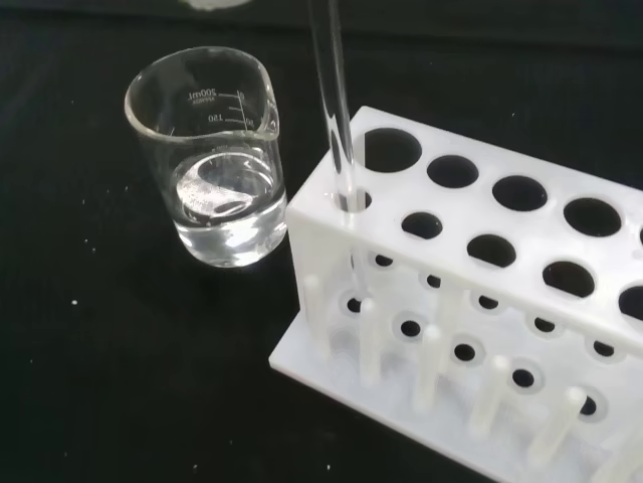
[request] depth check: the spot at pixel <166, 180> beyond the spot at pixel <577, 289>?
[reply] Yes
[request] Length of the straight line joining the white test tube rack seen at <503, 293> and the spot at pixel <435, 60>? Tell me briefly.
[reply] About 26.3 centimetres.
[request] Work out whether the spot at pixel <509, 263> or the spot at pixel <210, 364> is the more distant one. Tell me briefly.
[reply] The spot at pixel <210, 364> is deeper.
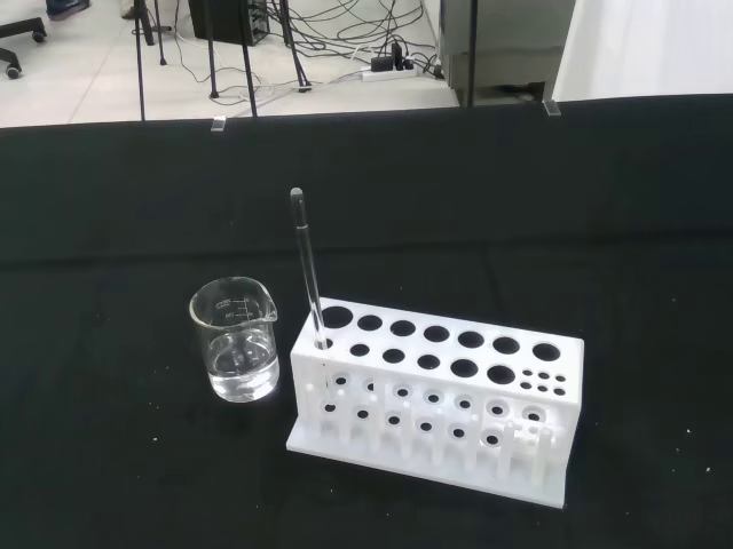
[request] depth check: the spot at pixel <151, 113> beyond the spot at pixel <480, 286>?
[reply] Yes
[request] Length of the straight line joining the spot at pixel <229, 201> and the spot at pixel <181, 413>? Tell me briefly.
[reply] About 33.6 centimetres.
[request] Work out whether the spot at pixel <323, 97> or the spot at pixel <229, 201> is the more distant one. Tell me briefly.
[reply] The spot at pixel <323, 97> is deeper.
